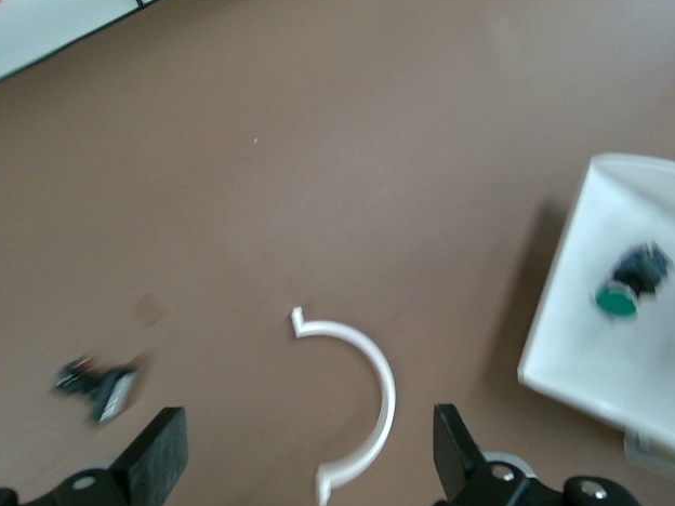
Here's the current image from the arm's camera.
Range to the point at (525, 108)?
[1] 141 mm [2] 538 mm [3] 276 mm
[2] 538 mm
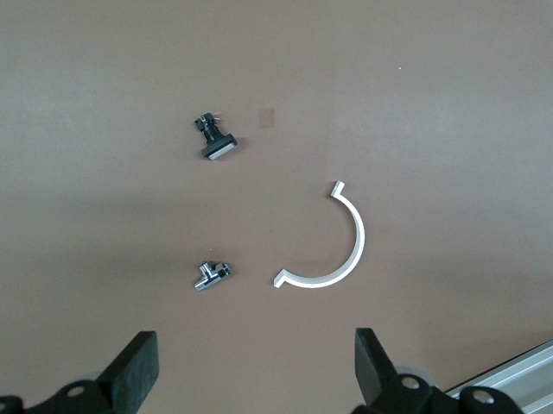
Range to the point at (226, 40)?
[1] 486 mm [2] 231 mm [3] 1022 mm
[1] 486 mm
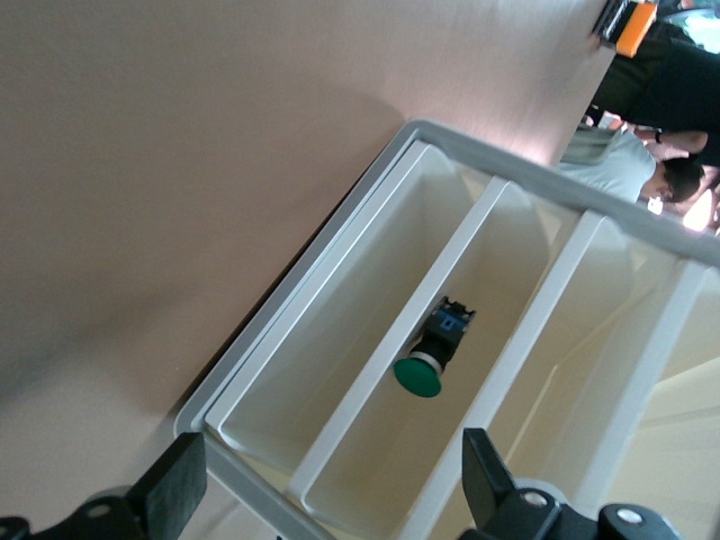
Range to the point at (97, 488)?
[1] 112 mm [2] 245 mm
[2] 245 mm
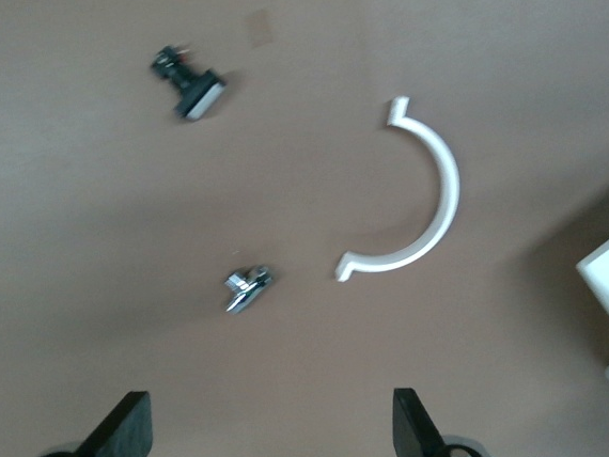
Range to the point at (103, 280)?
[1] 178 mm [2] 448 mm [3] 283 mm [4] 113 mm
[2] 448 mm
